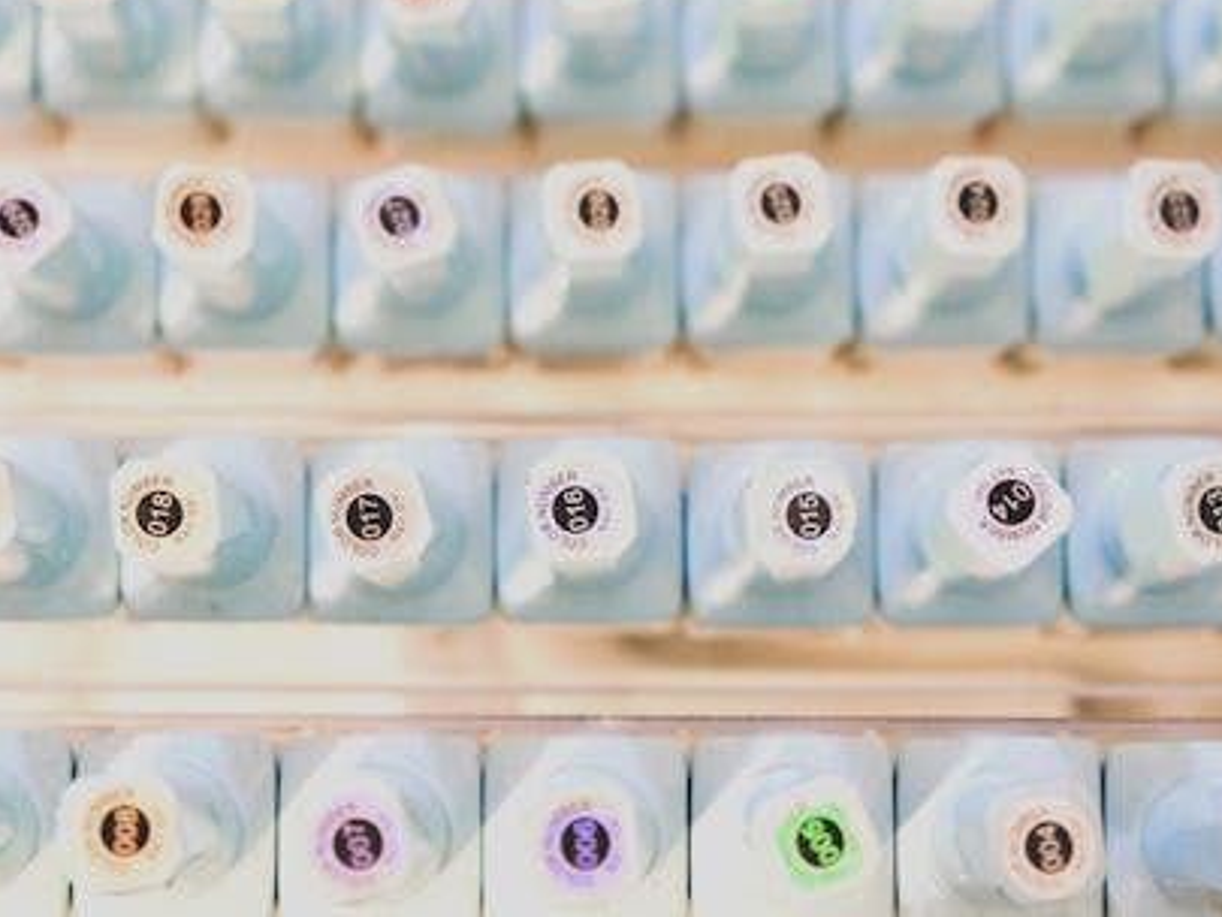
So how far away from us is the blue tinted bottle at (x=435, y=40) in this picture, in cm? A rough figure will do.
about 41 centimeters
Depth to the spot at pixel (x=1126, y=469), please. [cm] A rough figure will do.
about 41 centimeters
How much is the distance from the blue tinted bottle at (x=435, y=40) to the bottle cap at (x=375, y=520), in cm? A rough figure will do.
about 7 centimeters
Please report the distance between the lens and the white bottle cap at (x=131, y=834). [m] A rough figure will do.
about 0.37 meters
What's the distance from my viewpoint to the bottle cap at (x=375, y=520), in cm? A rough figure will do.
about 38 centimeters
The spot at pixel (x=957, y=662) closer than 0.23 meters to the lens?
no
